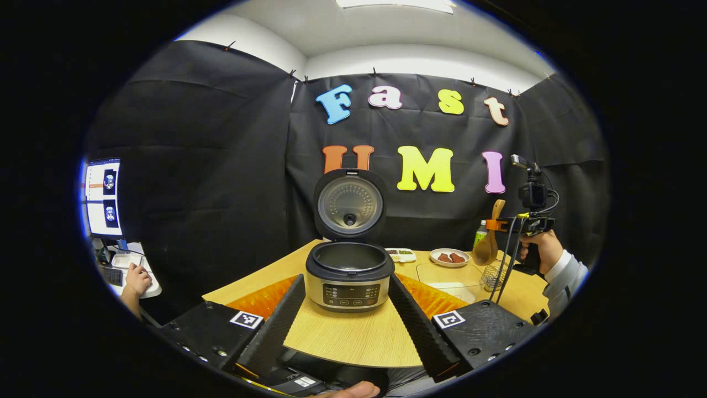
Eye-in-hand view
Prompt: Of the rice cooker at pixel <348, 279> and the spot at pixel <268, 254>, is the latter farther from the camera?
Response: Yes

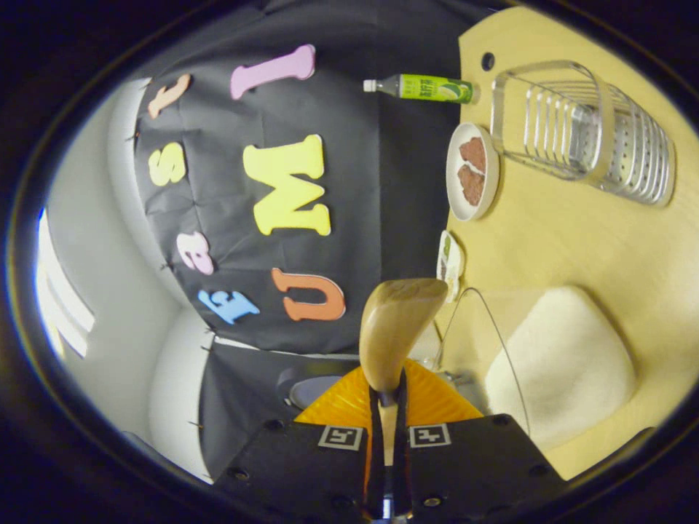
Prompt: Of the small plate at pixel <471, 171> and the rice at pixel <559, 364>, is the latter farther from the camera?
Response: No

